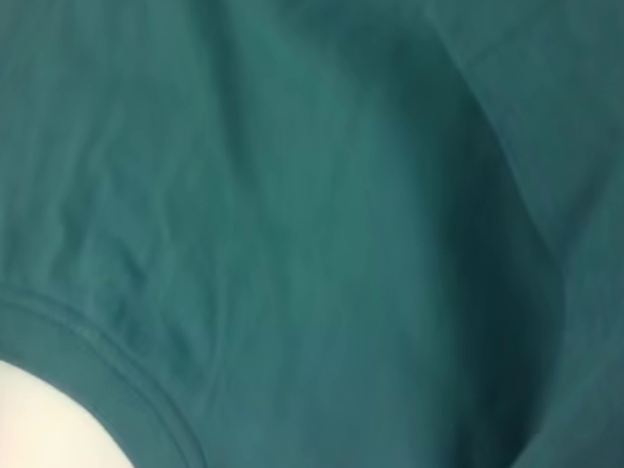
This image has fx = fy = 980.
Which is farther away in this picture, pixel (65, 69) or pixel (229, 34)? Pixel (65, 69).
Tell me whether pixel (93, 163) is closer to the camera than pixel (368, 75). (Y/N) N.
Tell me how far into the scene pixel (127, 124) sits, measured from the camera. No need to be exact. 14 inches.
